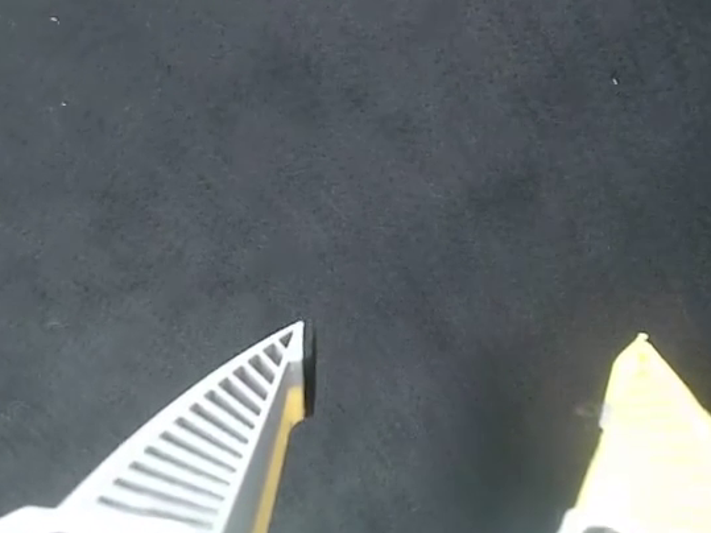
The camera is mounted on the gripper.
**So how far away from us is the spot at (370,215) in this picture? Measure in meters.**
I'd say 0.188 m.

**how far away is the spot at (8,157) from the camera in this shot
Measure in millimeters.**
209 mm or so.

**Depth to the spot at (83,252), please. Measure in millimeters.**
200 mm from the camera.

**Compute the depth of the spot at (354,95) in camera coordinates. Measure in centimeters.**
That's 19.3 cm.

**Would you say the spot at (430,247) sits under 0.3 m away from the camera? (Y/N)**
Y

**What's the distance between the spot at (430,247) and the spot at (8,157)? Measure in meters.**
Looks like 0.151 m.

